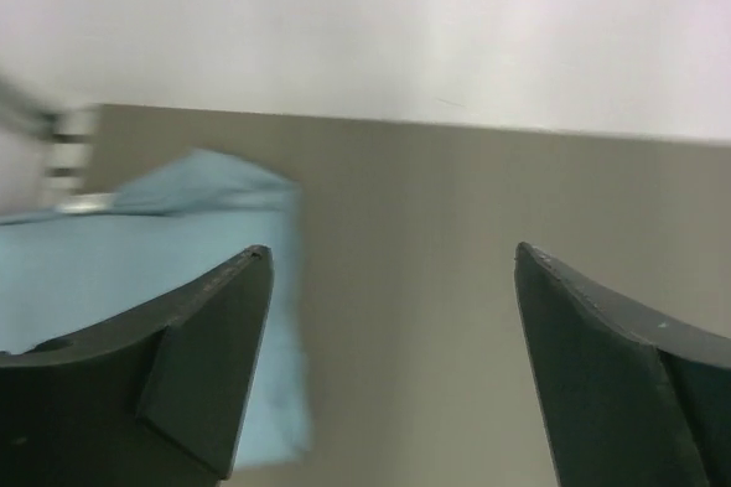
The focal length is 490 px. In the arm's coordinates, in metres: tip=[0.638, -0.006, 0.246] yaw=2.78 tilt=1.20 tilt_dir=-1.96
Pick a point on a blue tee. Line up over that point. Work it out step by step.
Blue tee: pixel (135, 255)
Spot straight below the gripper: (381, 316)
Gap right in the image ≈ -0.178 m
Gap up in the image ≈ 0.040 m
Image right, in the arm's axes = (cos(yaw), sin(yaw)) = (cos(2.78), sin(2.78)) = (-0.935, 0.354)
Image up, in the arm's axes = (-sin(yaw), cos(yaw)) = (-0.354, -0.935)
Move = gap right · image right + gap up · image up = -0.178 · (-0.935, 0.354) + 0.040 · (-0.354, -0.935) = (0.152, -0.100) m
Target = tip + move = (0.638, -0.006) + (0.152, -0.100) = (0.790, -0.106) m
Length of the move = √(0.152² + (-0.100)²) = 0.182 m
Lined up to begin with (within 0.02 m)? 0.182 ≥ 0.02, so no
